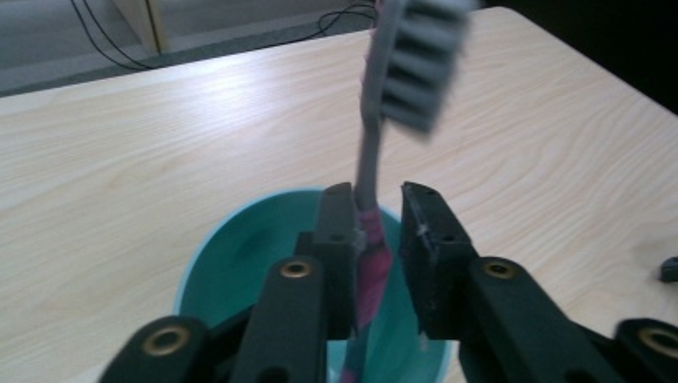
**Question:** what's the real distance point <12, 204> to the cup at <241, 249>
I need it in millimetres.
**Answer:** 178

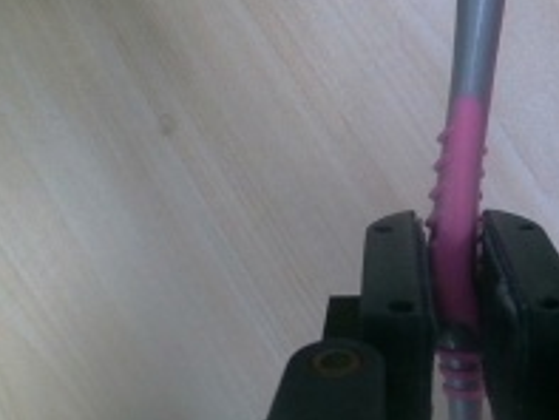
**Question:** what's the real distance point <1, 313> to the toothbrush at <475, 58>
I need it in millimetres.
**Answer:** 176

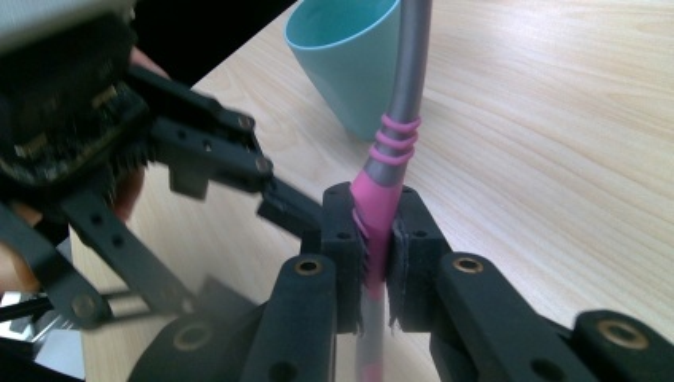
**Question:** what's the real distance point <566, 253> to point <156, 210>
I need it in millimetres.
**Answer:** 353

